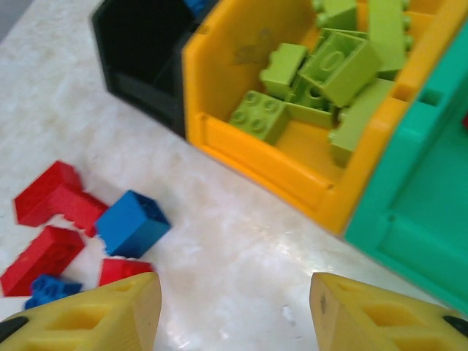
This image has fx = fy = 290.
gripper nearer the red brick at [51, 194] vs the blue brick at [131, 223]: The blue brick.
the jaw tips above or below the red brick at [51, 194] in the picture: Below.
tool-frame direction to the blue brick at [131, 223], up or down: Down.
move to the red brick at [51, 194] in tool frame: Left: 0.168 m / down: 0.055 m / forward: 0.162 m.
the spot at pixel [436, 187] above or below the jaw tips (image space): Above.
